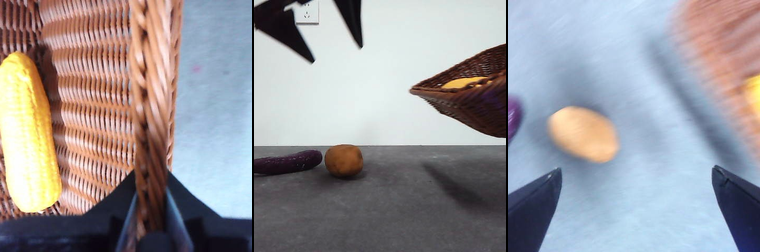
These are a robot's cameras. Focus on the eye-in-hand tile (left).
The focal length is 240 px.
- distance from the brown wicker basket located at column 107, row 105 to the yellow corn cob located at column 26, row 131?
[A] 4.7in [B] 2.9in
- [B] 2.9in
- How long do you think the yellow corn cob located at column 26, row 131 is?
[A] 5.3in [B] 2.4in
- [A] 5.3in
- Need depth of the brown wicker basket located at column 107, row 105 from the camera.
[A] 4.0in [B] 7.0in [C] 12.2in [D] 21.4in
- [B] 7.0in
